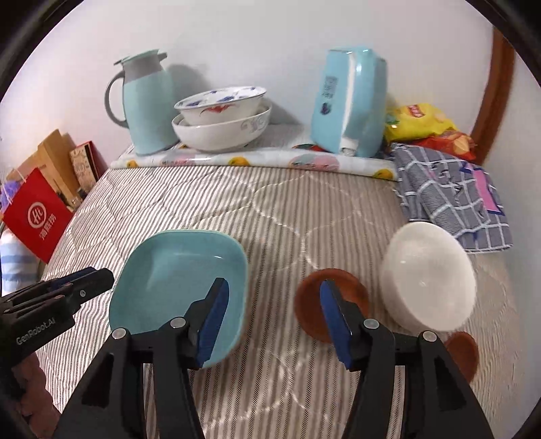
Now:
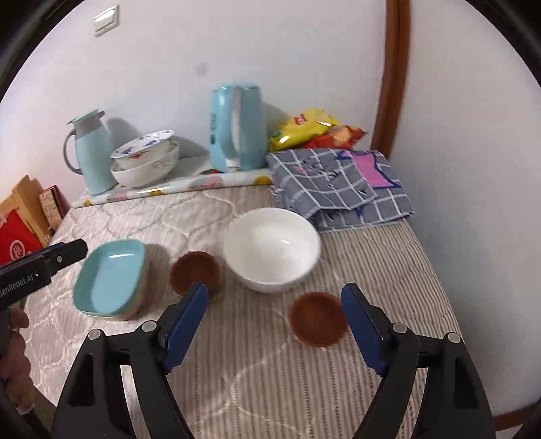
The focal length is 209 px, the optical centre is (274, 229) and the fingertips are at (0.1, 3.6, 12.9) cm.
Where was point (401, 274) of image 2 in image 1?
[499, 308]
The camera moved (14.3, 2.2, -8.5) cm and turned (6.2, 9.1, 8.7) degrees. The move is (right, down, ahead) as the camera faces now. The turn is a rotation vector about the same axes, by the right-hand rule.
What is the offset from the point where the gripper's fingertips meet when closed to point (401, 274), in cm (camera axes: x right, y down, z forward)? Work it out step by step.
In image 1: (499, 308)
Lens distortion: too large to triangulate
Depth ≈ 28.8 cm
Right of the camera ≈ 20.6 cm
Down from the camera ≈ 7.2 cm
From the fingertips = (right, down, depth) - fingertips = (20.6, 7.2, 28.8) - (0.1, 3.6, 12.9) = (20.5, 3.6, 15.9) cm
Between the fingers? no
